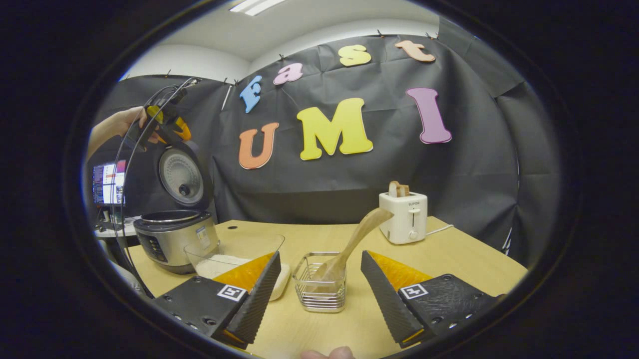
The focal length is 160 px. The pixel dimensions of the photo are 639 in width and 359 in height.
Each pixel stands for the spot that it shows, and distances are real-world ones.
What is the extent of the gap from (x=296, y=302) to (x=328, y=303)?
0.070 metres

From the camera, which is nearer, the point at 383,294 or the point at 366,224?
the point at 383,294

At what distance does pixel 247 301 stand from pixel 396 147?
0.672 m

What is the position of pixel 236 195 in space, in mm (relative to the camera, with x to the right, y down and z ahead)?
(-522, 12, 977)

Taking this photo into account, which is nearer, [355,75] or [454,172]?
[454,172]

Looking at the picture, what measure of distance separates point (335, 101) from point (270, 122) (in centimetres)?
42.6

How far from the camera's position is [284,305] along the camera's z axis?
0.218 m

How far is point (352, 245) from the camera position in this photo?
209mm

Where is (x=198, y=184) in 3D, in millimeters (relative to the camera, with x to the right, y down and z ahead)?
(-319, -30, 355)

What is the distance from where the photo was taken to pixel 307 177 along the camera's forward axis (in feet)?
2.490

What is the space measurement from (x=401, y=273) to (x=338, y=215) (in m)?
0.649

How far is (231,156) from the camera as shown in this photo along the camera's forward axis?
0.999 metres

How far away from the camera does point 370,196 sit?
25.88 inches

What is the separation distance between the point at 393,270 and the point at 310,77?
1083 mm

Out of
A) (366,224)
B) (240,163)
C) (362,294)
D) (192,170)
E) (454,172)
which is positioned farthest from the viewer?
(240,163)

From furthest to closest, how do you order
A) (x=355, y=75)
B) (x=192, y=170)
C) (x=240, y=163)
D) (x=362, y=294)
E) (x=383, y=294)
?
(x=240, y=163) → (x=355, y=75) → (x=192, y=170) → (x=362, y=294) → (x=383, y=294)

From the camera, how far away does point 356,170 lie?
2.152ft

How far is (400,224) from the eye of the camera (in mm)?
418

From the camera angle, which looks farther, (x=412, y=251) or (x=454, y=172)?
(x=454, y=172)

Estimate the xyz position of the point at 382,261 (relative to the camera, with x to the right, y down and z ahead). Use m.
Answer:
(0.053, 0.062, 0.115)

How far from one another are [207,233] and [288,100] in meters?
0.898

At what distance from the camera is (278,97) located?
869 millimetres

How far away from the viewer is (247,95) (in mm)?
1002
